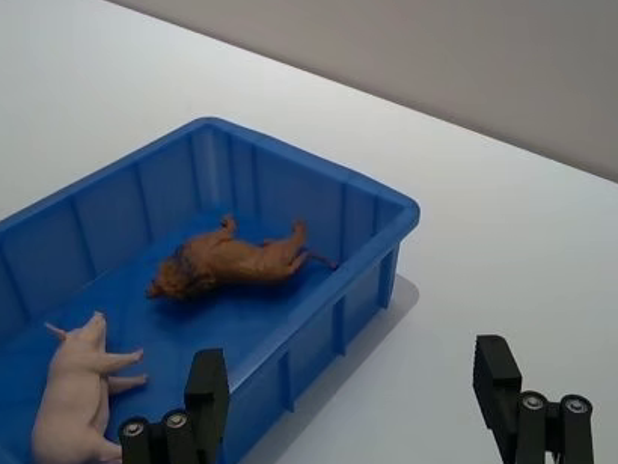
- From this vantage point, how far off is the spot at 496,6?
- 48.6 cm
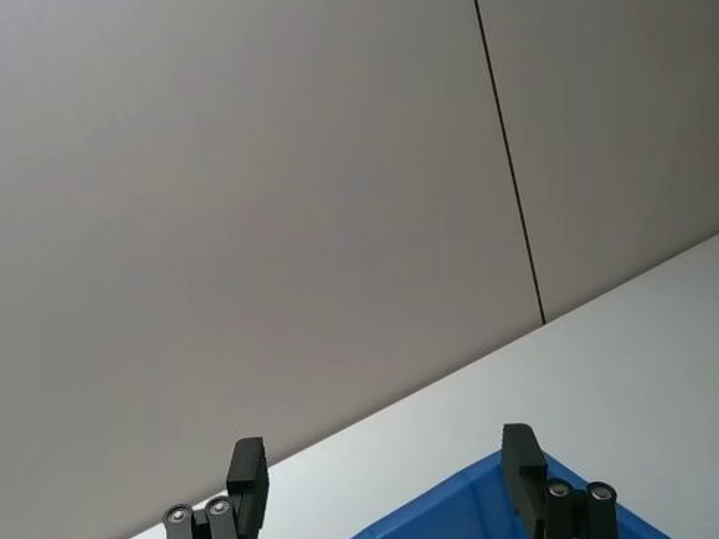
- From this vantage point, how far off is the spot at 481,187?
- 62.3 cm
